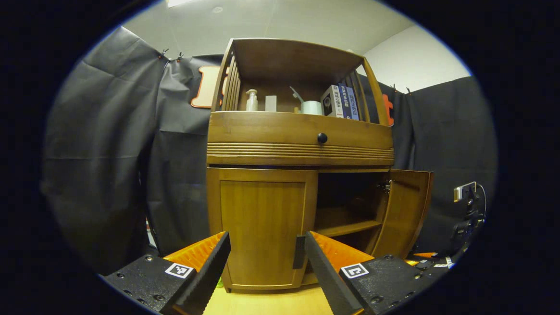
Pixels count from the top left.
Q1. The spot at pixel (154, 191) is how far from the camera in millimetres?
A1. 503 mm.

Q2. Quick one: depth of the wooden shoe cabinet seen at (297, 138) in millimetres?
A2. 367 mm.

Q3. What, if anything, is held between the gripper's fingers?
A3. Nothing is being held.

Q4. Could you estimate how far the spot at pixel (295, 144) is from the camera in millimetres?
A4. 365 mm.

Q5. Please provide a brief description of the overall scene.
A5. A wooden cabinet with an open upper shelf, a drawer and a lower compartment stands in front of dark sheeting hung along the walls. Several small items rest on the upper shelf. The view is framed by a dark circular border, and two gripper fingers with orange parts are visible near the bottom.

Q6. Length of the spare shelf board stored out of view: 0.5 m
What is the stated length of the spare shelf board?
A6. 0.5 m

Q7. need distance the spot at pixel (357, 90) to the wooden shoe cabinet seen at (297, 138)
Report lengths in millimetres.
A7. 545 mm.

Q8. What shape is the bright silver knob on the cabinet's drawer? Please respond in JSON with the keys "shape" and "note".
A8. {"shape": "round", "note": "The knob on the drawer is black or very dark, not bright silver."}

